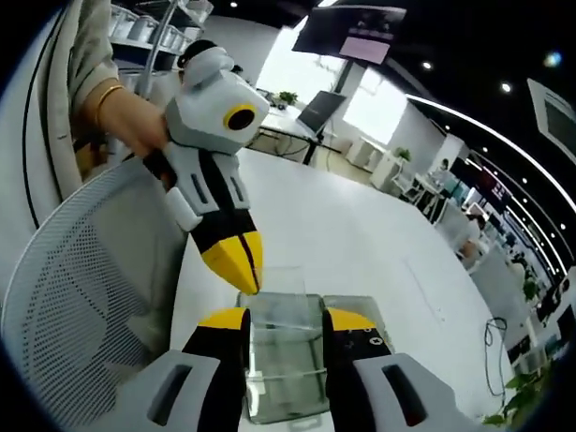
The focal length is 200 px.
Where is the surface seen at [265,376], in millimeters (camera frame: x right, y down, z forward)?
(-27, 192, 180)

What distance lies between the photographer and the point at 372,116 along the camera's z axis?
4.33 metres

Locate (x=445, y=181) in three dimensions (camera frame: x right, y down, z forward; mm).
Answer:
(3034, -696, 2899)

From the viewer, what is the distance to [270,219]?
434 millimetres

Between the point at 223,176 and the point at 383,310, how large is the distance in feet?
1.22

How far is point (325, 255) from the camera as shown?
407 millimetres

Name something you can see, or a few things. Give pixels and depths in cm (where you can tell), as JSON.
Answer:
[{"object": "divider", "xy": [285, 302]}, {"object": "box", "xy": [289, 378], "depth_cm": 18.6}]

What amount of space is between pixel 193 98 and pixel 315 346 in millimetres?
313

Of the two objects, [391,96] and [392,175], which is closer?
[392,175]

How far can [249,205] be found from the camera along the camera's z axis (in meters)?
0.18

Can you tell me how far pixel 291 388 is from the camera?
175mm

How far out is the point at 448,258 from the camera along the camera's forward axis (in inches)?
27.46

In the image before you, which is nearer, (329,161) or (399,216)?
(399,216)

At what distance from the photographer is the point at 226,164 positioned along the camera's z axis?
0.576 feet

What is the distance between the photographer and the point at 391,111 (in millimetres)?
4235

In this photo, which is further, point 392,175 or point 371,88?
point 371,88

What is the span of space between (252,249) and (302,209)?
0.37 m

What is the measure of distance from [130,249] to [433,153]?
6752 mm
